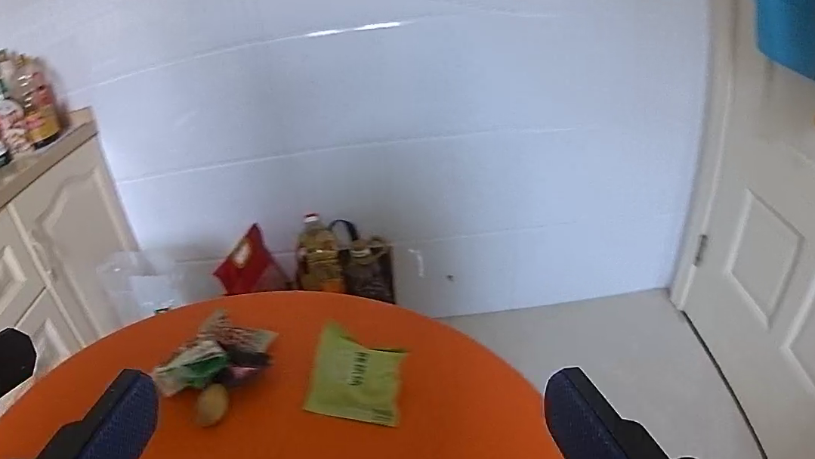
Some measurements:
Q: how wide the green packet is? (Unit: cm) Answer in JSON.
A: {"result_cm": 7.4}
Q: What is the distance between the camera and the wrappers? (Unit: cm) Answer in JSON.
A: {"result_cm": 40.3}
Q: Tell me the distance between the camera and the green packet. (Unit: cm) Answer in JSON.
A: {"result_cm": 36.7}
Q: Not the pixel distance, the real one: how far is the wrappers seen at (216,353) from the green packet seen at (356,376)? (Unit: cm) Answer in JSON.
A: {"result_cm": 13.1}
